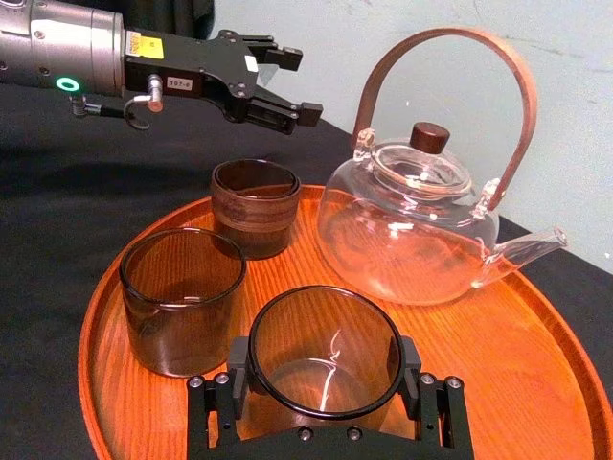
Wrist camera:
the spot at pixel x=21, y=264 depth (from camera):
27.0cm
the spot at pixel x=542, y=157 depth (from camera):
40.7cm
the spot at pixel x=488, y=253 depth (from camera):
26.8cm
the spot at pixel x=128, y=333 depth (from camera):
20.8cm
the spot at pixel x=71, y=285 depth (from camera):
26.0cm
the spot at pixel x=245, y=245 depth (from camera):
29.7cm
